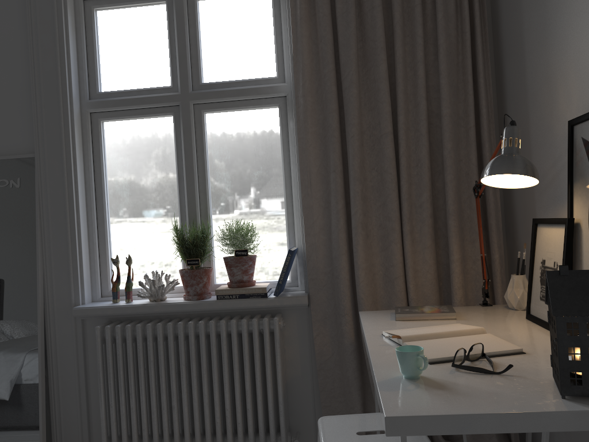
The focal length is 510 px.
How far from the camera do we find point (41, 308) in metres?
2.38

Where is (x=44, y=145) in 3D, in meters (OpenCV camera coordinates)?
(-1.18, -0.35, 2.41)

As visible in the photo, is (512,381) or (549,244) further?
(549,244)

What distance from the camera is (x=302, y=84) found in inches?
87.5

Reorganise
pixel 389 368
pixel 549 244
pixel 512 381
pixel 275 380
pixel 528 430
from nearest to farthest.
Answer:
pixel 528 430 → pixel 512 381 → pixel 389 368 → pixel 549 244 → pixel 275 380

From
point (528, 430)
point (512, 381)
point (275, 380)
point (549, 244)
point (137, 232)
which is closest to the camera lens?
point (528, 430)

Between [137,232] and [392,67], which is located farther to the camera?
[137,232]

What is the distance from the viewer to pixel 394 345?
1.46 metres

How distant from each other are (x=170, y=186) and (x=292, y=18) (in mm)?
976

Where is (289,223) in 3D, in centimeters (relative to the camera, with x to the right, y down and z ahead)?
(-2, 2, 244)

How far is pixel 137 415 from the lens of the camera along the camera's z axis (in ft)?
7.55

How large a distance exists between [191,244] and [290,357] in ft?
2.25

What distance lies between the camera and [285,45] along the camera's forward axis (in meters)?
2.41

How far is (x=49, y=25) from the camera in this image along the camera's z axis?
2.41m

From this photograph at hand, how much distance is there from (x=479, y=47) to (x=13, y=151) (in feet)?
7.16

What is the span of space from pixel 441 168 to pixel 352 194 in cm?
41

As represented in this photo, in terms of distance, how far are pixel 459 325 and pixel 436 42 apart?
1272 millimetres

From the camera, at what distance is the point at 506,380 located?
43.2 inches

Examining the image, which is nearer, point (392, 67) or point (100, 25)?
point (392, 67)

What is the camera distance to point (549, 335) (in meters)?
1.46

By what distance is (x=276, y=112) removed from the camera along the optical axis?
8.09ft

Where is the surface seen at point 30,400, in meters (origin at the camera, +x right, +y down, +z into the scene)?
(-1.21, 0.83, 2.33)

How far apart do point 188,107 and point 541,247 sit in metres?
1.66
